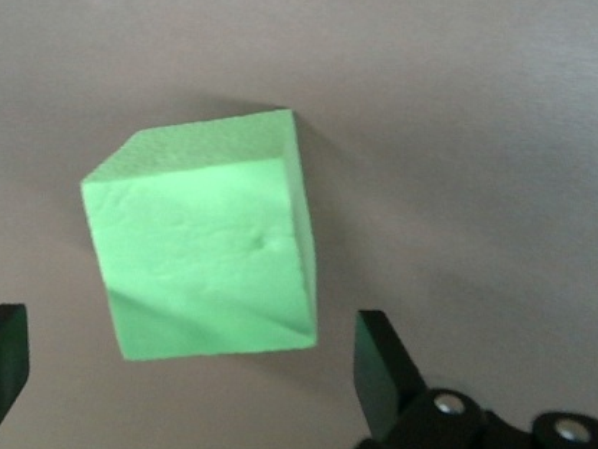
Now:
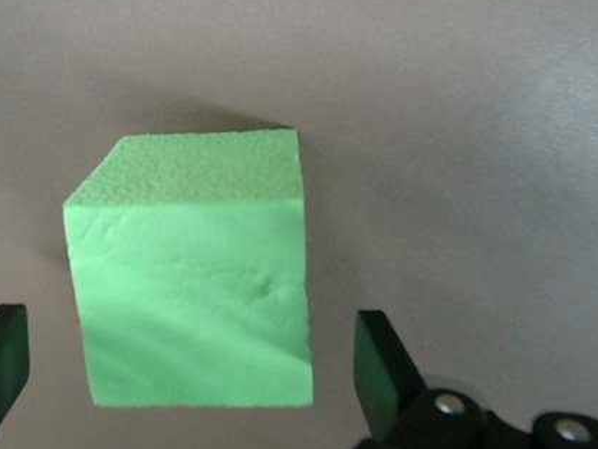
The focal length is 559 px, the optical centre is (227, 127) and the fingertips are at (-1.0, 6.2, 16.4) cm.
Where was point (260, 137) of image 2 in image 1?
[258, 118]
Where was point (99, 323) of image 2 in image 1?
[121, 283]
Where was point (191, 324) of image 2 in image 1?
[199, 279]
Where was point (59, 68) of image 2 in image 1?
[78, 75]
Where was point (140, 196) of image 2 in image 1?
[145, 170]
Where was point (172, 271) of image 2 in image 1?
[178, 232]
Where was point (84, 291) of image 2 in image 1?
[106, 257]
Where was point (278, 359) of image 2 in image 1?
[279, 306]
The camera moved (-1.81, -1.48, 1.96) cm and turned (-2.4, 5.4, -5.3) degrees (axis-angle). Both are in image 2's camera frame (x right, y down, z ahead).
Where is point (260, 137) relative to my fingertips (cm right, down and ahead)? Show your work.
Same point in image 1: (258, 118)
Lens distortion: small
Without the rotation = (258, 118) rotated by (2.4, -5.4, 5.3) degrees = (207, 95)
Parallax in x = 207 - 260 = -53 px
Pixels from centre = 207 - 227 = -20 px
Depth = (focal length * move right - pixels from centre * move ahead) / parallax = (559 * (-1.81) - (-20) * 1.96) / (-53) = (-1011.79 - (-39.2)) / (-53) = -972.59 / (-53) = 18.4 cm
Right of the camera = (x - centre x) * depth / focal length = (260 - 227) * 18.4 / 559 = 1.1 cm
Down from the camera = (y - centre y) * depth / focal length = (137 - 127) * 18.4 / 559 = 0.3 cm
From the fingertips = (right, down, depth) - fingertips = (1.1, 0.3, 18.4) - (-1.0, 6.2, 16.4) = (2.1, -5.9, 2.0) cm
Would the fingertips close on that exact spot? no
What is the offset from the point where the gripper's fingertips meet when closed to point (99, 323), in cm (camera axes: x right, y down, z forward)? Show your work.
Same point in image 1: (121, 283)
Lens distortion: small
Without the rotation = (121, 283) rotated by (2.4, -5.4, 5.3) degrees = (54, 248)
Parallax in y = 248 - 323 = -75 px
Pixels from centre = 248 - 127 = 121 px
Depth = (focal length * move down - pixels from centre * move ahead) / parallax = (559 * (-1.48) - 121 * 1.96) / (-75) = (-827.32 - 237.16) / (-75) = -1064.48 / (-75) = 14.2 cm
Right of the camera = (x - centre x) * depth / focal length = (99 - 227) * 14.2 / 559 = -3.3 cm
Down from the camera = (y - centre y) * depth / focal length = (323 - 127) * 14.2 / 559 = 5.0 cm
From the fingertips = (right, down, depth) - fingertips = (-3.3, 5.0, 14.2) - (-1.0, 6.2, 16.4) = (-2.3, -1.2, -2.2) cm
Would the fingertips close on that exact spot? maybe
